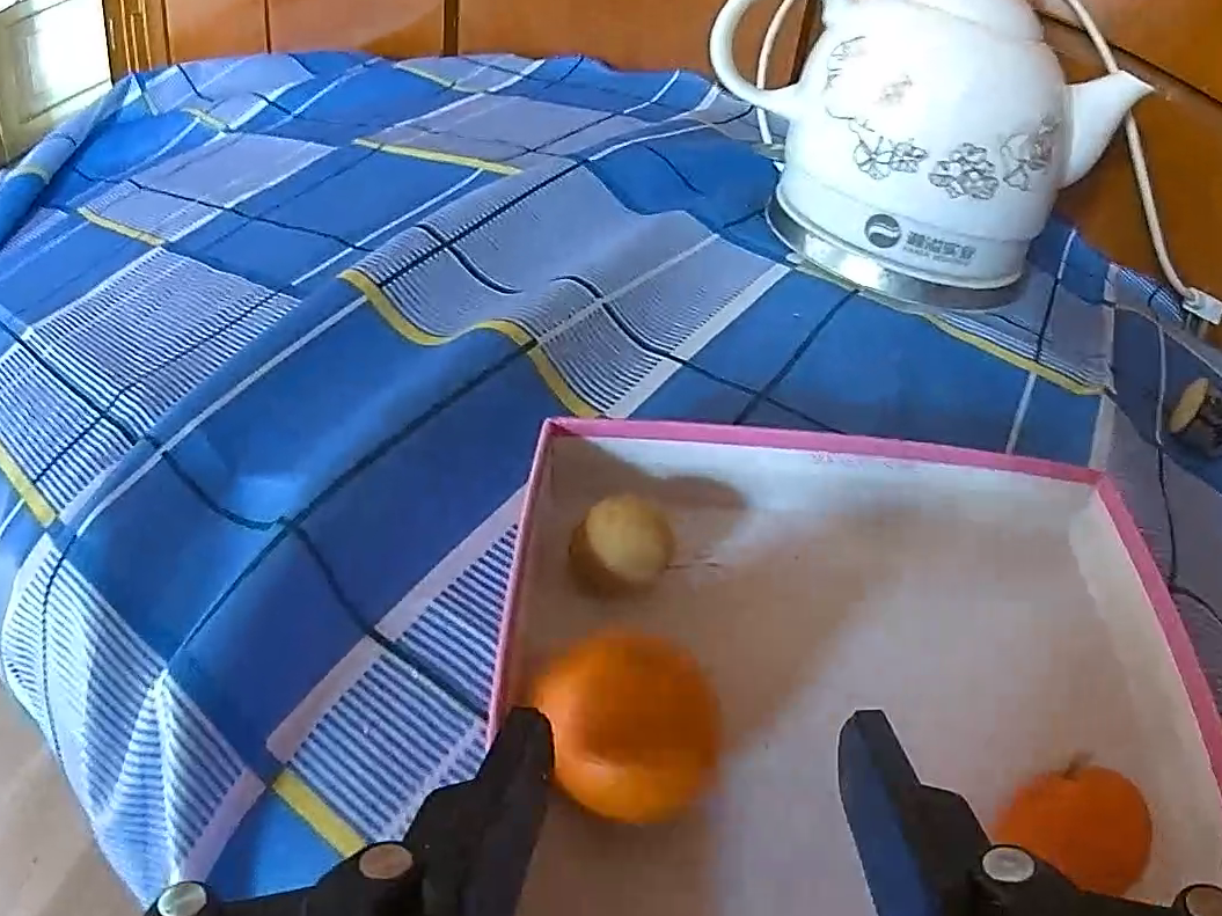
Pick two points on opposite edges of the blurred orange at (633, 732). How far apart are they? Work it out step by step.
True size ≈ 4.2 cm
Edges: (605, 630), (659, 822)
Apparent size = √((659 - 605)² + (822 - 630)²) = 199 px
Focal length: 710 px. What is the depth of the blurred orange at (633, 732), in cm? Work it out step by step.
Distance = focal length × true size / apparent size = 710 × 4.2 / 199 = 15.0 cm
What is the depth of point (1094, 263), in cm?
43.2
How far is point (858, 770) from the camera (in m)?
0.104
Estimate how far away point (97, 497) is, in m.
0.173
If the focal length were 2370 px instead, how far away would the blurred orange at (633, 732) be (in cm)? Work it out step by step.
Distance = focal length × true size / apparent size = 2370 × 4.2 / 199 = 50.0 cm
